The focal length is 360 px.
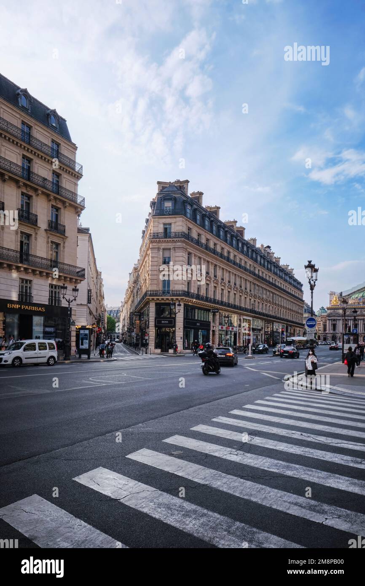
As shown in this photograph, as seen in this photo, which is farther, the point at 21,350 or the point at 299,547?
the point at 21,350

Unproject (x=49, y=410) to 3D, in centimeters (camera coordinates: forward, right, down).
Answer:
(880, -321, 285)

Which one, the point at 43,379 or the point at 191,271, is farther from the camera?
the point at 191,271

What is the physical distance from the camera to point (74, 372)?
18984 mm

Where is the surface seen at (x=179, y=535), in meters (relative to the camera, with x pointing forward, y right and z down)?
(3.52, -0.03, 2.35)

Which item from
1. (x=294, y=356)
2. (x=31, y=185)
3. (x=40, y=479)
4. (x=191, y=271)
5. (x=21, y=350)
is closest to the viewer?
(x=40, y=479)

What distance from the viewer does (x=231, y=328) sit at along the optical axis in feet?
204

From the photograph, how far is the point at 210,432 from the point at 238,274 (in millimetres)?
60612

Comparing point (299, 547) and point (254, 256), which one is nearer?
point (299, 547)

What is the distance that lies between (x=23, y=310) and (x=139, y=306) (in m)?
35.9

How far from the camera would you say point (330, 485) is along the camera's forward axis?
4.87 m

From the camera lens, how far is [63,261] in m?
33.0

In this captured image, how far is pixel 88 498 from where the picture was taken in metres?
4.25

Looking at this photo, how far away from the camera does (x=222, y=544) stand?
11.1 feet

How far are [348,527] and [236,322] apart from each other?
62346 millimetres

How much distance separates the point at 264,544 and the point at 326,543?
0.62 m

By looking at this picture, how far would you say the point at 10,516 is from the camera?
3.83m

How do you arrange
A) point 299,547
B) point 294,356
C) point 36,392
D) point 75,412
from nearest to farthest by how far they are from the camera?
point 299,547 → point 75,412 → point 36,392 → point 294,356

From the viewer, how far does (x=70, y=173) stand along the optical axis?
34438 mm

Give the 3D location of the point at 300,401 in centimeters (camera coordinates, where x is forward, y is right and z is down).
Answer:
(1161, 377, 345)

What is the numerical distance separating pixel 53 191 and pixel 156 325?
2205 cm
